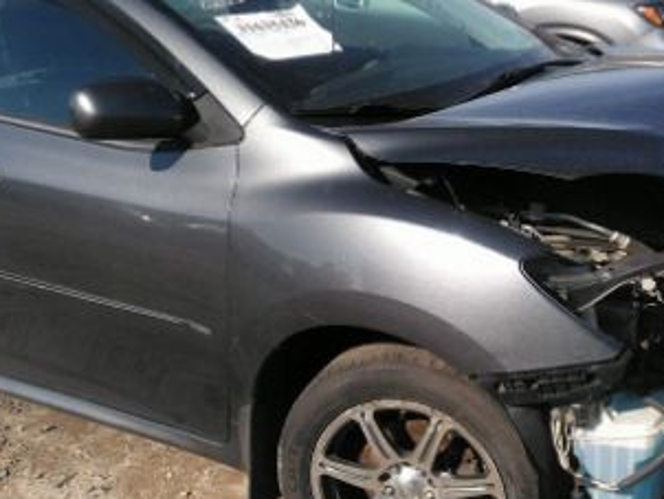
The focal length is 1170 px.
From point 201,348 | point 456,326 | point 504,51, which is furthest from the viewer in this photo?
point 504,51

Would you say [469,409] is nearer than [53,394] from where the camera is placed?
Yes

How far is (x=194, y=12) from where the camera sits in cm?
357

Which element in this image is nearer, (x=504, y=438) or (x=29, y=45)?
(x=504, y=438)

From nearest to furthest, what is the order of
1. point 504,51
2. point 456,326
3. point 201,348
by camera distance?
point 456,326 → point 201,348 → point 504,51

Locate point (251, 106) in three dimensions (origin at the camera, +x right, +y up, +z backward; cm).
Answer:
(-23, 40, -329)

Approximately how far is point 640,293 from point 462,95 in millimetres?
942

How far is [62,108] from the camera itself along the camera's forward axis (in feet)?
12.0

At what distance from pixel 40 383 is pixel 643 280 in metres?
2.05

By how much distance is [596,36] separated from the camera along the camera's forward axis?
310 inches

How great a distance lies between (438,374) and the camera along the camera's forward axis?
9.76ft

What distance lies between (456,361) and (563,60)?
1743 mm

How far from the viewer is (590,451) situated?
115 inches

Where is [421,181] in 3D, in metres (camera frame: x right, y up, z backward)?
(0.24, 0.18, -3.10)

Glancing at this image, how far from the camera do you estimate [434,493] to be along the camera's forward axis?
3.12 m

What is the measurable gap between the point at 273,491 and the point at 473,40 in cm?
175

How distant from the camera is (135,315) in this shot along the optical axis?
3.51 meters

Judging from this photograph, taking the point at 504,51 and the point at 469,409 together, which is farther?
the point at 504,51

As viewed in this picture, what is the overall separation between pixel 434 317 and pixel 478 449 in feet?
1.25

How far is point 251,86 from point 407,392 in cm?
99

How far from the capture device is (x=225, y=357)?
335cm

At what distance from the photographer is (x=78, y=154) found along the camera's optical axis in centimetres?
357

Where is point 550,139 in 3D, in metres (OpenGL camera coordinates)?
(0.56, 0.28, -3.01)
